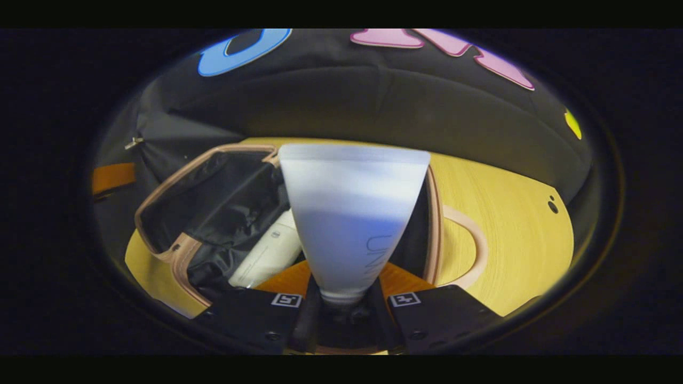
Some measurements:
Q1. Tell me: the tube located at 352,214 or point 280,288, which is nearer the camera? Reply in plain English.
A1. Comparing the tube located at 352,214 with point 280,288, the nearer to the camera is the tube located at 352,214.

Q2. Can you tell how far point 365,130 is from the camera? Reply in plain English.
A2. The camera sees point 365,130 at a depth of 35.2cm.

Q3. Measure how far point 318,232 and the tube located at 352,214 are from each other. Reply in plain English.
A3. The Euclidean distance from point 318,232 to the tube located at 352,214 measures 1.7cm.

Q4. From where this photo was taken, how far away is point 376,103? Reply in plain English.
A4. The z-distance from the camera to point 376,103 is 26.6cm.

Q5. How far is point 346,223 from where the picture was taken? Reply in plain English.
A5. The camera sees point 346,223 at a depth of 6.1cm.

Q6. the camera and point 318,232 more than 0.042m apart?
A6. yes

